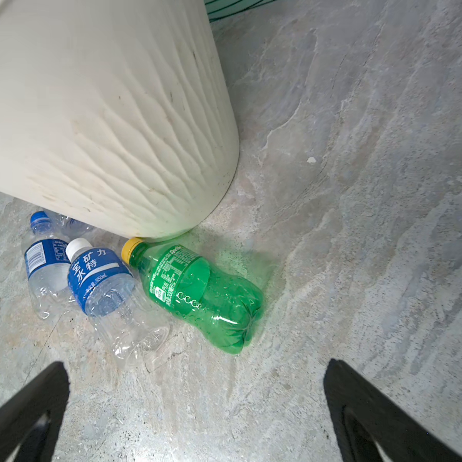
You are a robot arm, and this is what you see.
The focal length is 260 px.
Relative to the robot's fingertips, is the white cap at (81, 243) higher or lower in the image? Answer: In the image, the white cap at (81, 243) appears higher than the robot's fingertips.
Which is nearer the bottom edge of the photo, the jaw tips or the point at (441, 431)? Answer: The point at (441, 431) is closer to the bottom edge than the jaw tips.
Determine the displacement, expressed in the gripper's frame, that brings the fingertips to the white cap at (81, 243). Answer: In the end effector's own frame, reaching the white cap at (81, 243) takes a move of 140 mm to the left, 76 mm down and 224 mm forward.
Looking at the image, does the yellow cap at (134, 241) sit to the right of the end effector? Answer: Nope.
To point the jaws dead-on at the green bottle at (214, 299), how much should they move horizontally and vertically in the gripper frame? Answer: The gripper should go 19 mm to the right and 64 mm down.
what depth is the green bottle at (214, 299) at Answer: Roughly 223 mm from the viewpoint.
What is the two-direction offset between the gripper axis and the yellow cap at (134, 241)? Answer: To line the gripper up with the yellow cap at (134, 241) in its own frame, it should move 64 mm to the left and 58 mm down.
